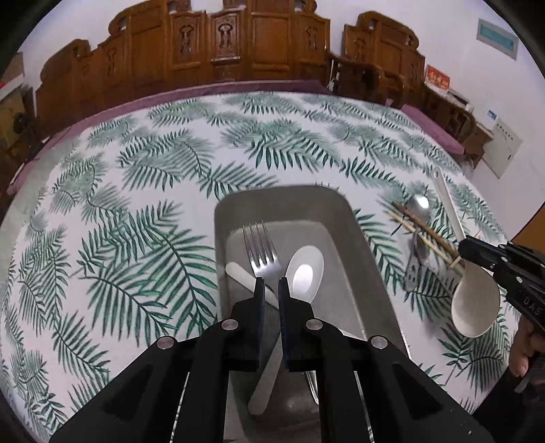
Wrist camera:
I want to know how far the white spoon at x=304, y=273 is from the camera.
Around 18.1 cm.

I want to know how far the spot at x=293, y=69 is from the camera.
Around 92.4 cm.

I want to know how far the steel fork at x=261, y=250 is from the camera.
Around 20.9 cm.

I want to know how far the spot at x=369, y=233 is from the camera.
Around 23.7 cm.

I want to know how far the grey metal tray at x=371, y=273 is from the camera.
Around 16.0 cm.

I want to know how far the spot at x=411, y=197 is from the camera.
Around 26.1 cm.

